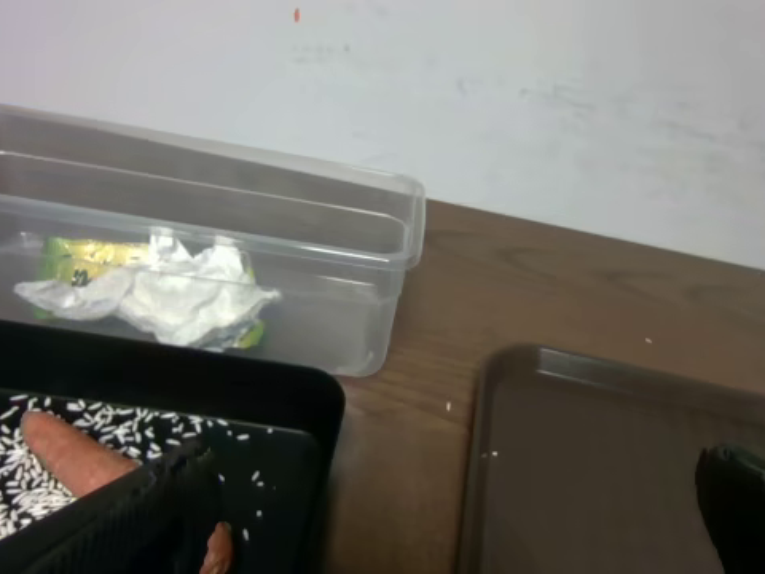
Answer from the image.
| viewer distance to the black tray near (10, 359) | 27.3 cm. |
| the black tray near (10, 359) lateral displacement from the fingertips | Left by 23.8 cm. |
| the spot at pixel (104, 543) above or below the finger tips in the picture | Below. |
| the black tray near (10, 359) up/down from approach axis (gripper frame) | Down by 8.2 cm. |
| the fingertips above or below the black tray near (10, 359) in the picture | Below. |
